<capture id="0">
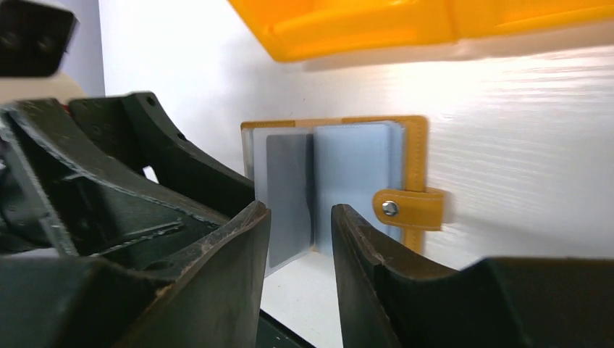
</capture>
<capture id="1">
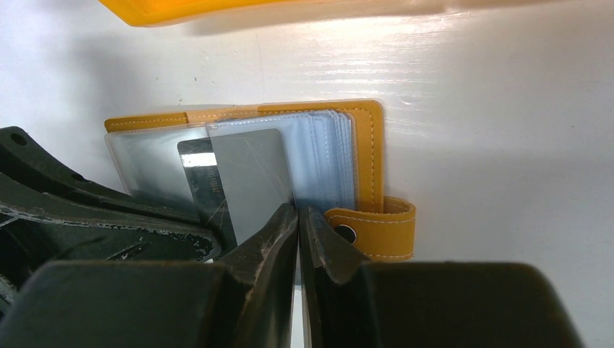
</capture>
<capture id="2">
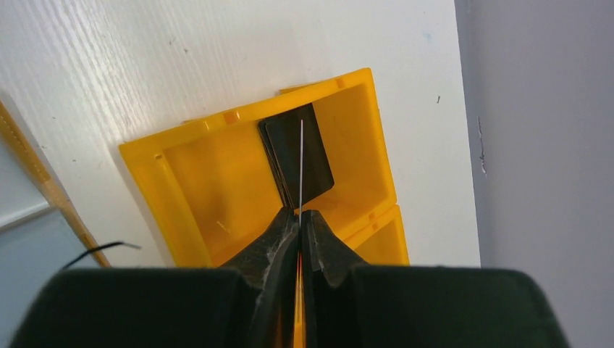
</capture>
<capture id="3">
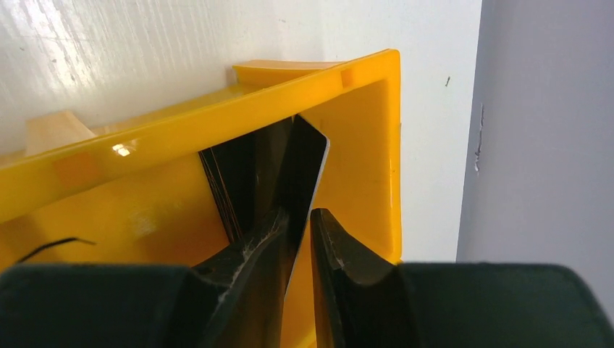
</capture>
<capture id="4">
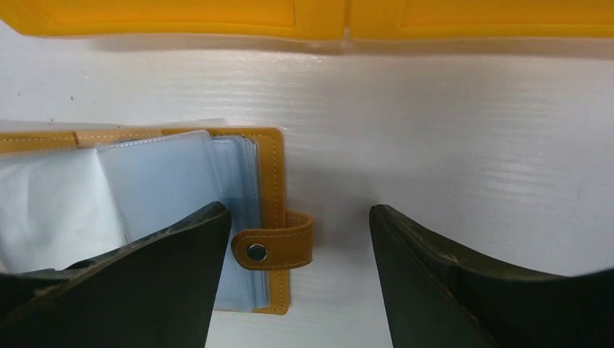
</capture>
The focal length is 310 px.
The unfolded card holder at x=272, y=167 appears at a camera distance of 15.2 cm.
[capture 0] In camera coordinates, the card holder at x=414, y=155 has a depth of 18.9 cm.
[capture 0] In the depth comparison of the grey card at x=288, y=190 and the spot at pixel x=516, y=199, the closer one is the spot at pixel x=516, y=199.
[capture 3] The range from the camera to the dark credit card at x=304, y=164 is 13.3 cm.
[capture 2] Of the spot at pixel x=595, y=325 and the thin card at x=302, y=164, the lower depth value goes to the thin card at x=302, y=164.
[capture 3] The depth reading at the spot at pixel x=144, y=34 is 13.5 cm.
